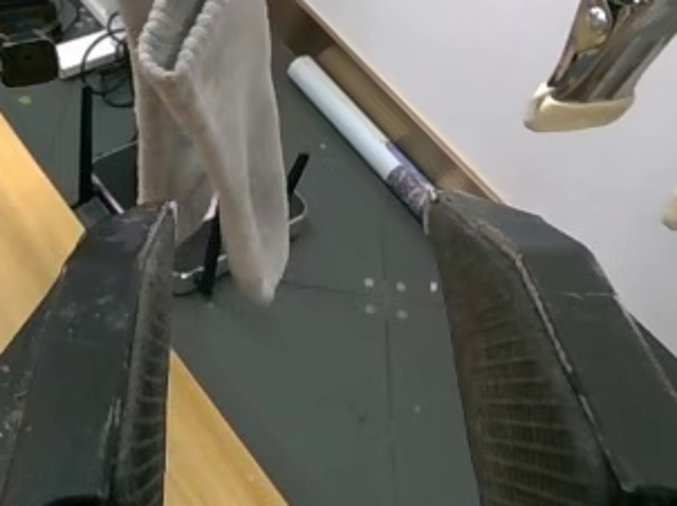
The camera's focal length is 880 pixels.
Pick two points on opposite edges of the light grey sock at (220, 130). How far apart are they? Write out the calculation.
Actual span ~ 5.2 cm
Edge pixels: (140, 139), (276, 124)
Apparent span = sqrt((276 - 140)**2 + (139 - 124)**2) = 137 px
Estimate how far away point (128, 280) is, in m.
0.080
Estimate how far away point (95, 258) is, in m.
0.083
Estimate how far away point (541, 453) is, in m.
0.068
